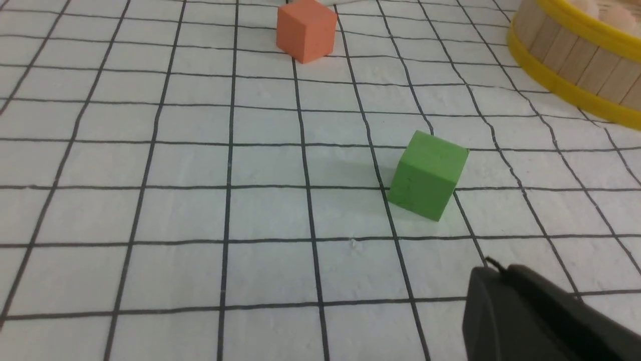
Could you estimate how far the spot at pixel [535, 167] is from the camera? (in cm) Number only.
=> 32
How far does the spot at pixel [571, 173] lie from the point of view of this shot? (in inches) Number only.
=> 13
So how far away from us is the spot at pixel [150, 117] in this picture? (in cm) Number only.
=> 30
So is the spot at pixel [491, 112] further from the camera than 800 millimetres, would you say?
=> No
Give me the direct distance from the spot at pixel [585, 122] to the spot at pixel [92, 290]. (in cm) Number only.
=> 36
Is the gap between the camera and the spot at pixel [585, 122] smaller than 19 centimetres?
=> No
